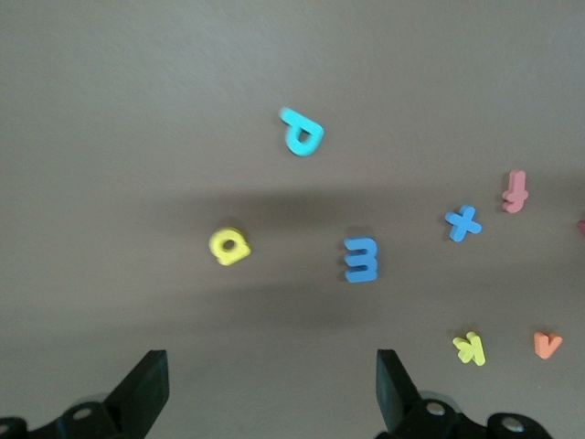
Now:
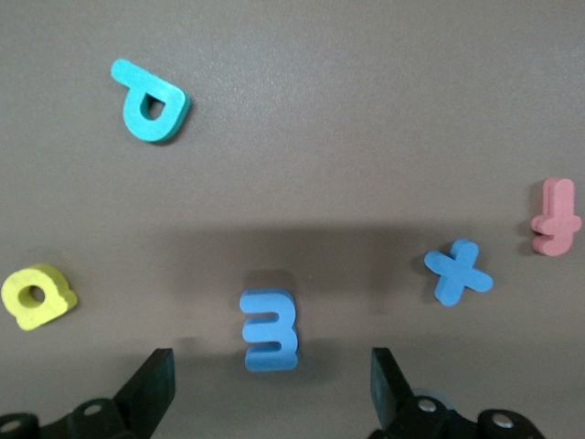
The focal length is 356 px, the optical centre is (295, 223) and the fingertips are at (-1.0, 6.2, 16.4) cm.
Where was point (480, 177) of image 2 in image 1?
[476, 170]
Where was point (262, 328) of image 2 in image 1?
[357, 258]
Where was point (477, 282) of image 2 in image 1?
[473, 228]
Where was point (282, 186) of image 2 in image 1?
[369, 177]
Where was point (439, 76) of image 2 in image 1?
[455, 110]
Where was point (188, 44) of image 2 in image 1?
[322, 97]
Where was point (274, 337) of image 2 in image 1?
[364, 263]
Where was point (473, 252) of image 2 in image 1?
[472, 212]
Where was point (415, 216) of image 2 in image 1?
[441, 192]
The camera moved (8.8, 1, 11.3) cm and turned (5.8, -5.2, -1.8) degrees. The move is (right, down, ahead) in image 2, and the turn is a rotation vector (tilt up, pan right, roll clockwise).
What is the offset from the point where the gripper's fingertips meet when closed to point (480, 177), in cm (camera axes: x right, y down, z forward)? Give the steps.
Same point in image 1: (476, 170)
Lens distortion: small
With the camera's turn undone = (476, 170) rotated by (-5.8, 5.2, 1.8) degrees = (518, 211)
Disparity in x = 518 − 480 = 38 px
Pixels from centre = 518 − 295 = 223 px
Depth = (focal length × move right − pixels from centre × move ahead) / disparity = (356 × 8.8 − 223 × 11.3) / 38 = (3132.8 − 2519.9) / 38 = 612.9 / 38 = 16.1 cm
Right of the camera = (x − centre x) × depth / focal length = (480 − 295) × 16.1 / 356 = 8.4 cm
Down from the camera = (y − centre y) × depth / focal length = (177 − 223) × 16.1 / 356 = -2.1 cm
Offset = (right, down, depth) − fingertips = (8.4, -2.1, 16.1) − (-1.0, 6.2, 16.4) = (9.4, -8.3, -0.3) cm
Would closing now pinch that exact spot? no
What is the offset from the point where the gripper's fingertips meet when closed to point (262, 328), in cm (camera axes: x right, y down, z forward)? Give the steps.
Same point in image 1: (357, 258)
Lens distortion: small
With the camera's turn undone = (357, 258) rotated by (-5.8, 5.2, 1.8) degrees = (390, 299)
Disparity in x = 390 − 262 = 128 px
Pixels from centre = 390 − 295 = 95 px
Depth = (focal length × move right − pixels from centre × move ahead) / disparity = (356 × 8.8 − 95 × 11.3) / 128 = (3132.8 − 1073.5) / 128 = 2059.3 / 128 = 16.1 cm
Right of the camera = (x − centre x) × depth / focal length = (262 − 295) × 16.1 / 356 = -1.5 cm
Down from the camera = (y − centre y) × depth / focal length = (328 − 223) × 16.1 / 356 = 4.7 cm
Offset = (right, down, depth) − fingertips = (-1.5, 4.7, 16.1) − (-1.0, 6.2, 16.4) = (-0.5, -1.5, -0.3) cm
Would closing now pinch that exact spot? maybe
